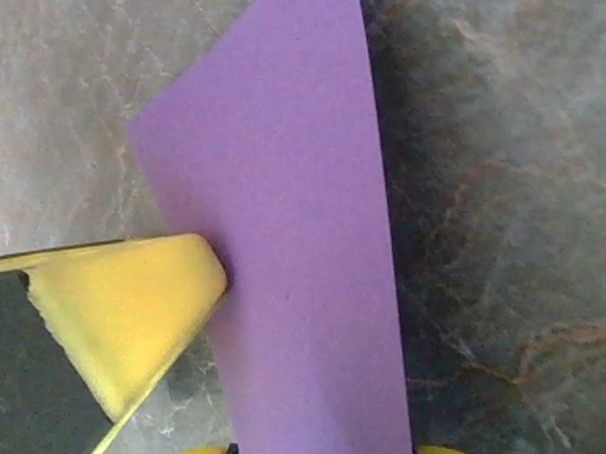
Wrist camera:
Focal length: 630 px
From the viewpoint of this photo, the surface at (x=544, y=328) is 0.090 meters away.
The depth of the surface at (x=534, y=216) is 0.087 meters.
As far as I can tell, the surface at (x=98, y=310) is 0.128 meters from the camera.
